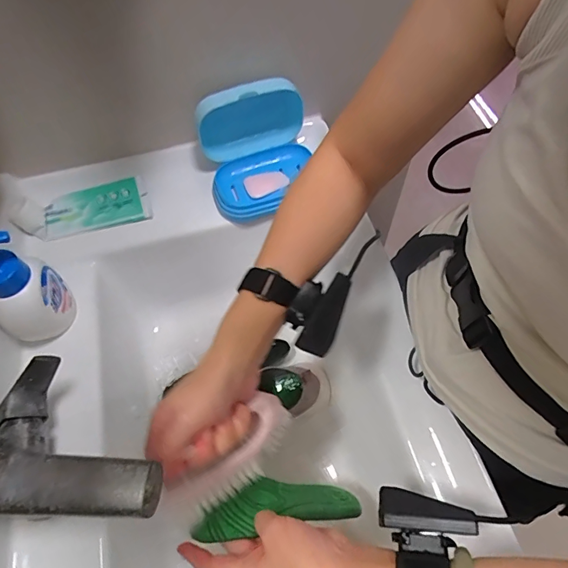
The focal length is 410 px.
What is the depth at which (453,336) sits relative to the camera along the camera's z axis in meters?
0.35

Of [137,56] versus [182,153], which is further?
[182,153]

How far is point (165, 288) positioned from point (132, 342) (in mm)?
89

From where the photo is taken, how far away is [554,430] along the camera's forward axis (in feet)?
1.06

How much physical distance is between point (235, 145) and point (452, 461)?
482mm

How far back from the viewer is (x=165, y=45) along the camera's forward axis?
0.54 metres

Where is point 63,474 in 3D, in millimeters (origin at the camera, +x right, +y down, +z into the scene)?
(-143, 123, 265)

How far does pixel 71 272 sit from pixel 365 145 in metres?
0.42

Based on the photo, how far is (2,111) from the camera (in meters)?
0.53

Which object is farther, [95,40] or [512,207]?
[95,40]

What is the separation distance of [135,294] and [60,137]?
0.905 ft

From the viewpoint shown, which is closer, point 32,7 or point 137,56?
point 32,7

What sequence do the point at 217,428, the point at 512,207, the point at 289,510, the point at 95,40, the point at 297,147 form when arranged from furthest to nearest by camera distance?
1. the point at 297,147
2. the point at 95,40
3. the point at 289,510
4. the point at 217,428
5. the point at 512,207

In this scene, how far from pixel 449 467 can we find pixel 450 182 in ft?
0.97

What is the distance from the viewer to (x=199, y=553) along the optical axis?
1.131 ft

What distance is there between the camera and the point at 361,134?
313mm

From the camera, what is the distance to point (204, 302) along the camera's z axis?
0.62 metres

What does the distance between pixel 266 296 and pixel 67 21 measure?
1.257 ft

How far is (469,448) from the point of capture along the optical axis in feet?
1.28

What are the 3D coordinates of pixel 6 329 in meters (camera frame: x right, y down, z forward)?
(-0.304, 0.050, 0.448)

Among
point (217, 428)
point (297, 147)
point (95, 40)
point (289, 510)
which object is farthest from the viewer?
point (297, 147)

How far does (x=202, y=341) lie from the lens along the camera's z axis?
0.62 m

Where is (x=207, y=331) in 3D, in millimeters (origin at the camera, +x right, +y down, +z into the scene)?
(-117, 73, 626)
